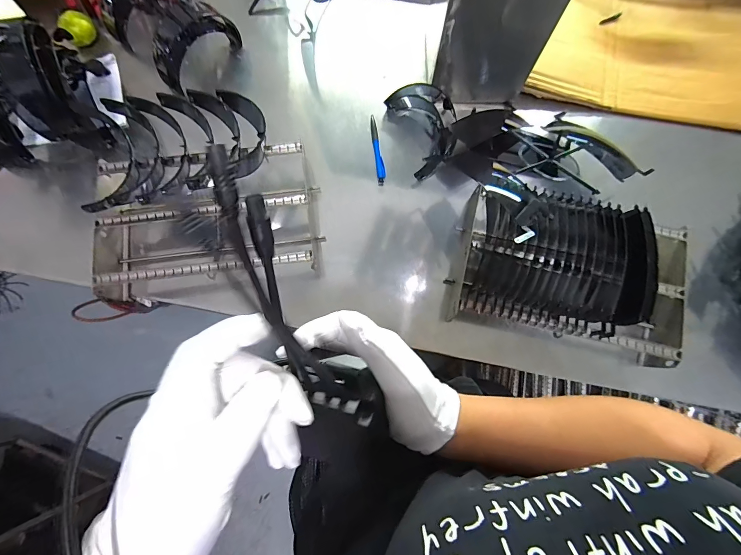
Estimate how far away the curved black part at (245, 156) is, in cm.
51.9
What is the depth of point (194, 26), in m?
0.566
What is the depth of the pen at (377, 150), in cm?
59.2
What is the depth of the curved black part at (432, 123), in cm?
58.3
